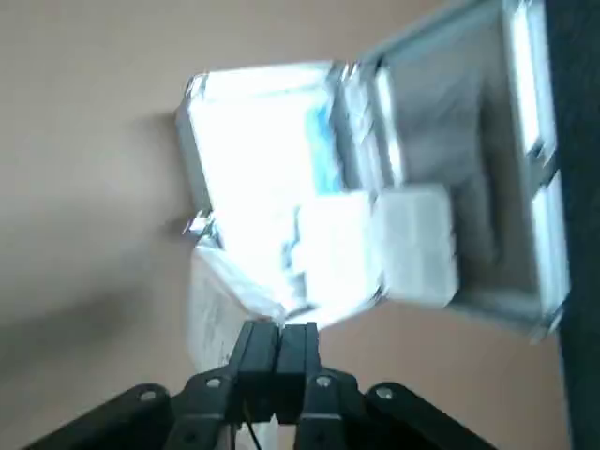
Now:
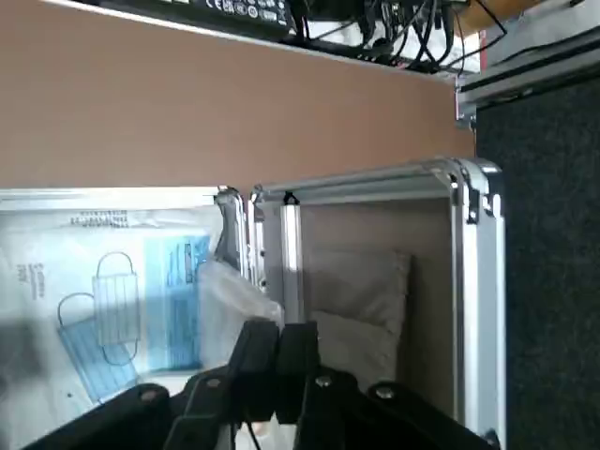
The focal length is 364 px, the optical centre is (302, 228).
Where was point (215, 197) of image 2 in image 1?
[328, 72]
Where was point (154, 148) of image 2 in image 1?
[263, 60]
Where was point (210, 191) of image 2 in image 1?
[325, 68]
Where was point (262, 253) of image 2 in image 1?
[366, 108]
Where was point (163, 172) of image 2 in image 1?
hidden
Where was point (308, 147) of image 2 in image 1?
[373, 44]
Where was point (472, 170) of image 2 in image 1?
out of view
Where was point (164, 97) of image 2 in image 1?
[264, 19]
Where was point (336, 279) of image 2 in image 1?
[424, 109]
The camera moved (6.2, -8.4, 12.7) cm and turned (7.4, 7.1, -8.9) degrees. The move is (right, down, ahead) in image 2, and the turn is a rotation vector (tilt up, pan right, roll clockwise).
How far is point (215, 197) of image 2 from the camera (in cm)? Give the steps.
Match in image 1: (328, 72)
Lens distortion: small
Corrected for the turn = (328, 72) rotated by (-7.4, -7.1, 8.9) degrees = (302, 128)
Disparity in x = 302 − 215 = 87 px
Pixels from centre = 302 − 302 = 0 px
Depth = (focal length × move right − pixels from centre × move ahead) / disparity = (364 × 6.2 − 0 × 12.7) / 87 = (2256.8 − 0) / 87 = 2256.8 / 87 = 25.9 cm
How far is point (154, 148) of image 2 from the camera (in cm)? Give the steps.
Match in image 1: (263, 60)
Lens distortion: small
Corrected for the turn = (263, 60) rotated by (-7.4, -7.1, 8.9) degrees = (242, 105)
Disparity in x = 242 − 154 = 88 px
Pixels from centre = 242 − 302 = -60 px
Depth = (focal length × move right − pixels from centre × move ahead) / disparity = (364 × 6.2 − (-60) × 12.7) / 88 = (2256.8 − (-762)) / 88 = 3018.8 / 88 = 34.3 cm
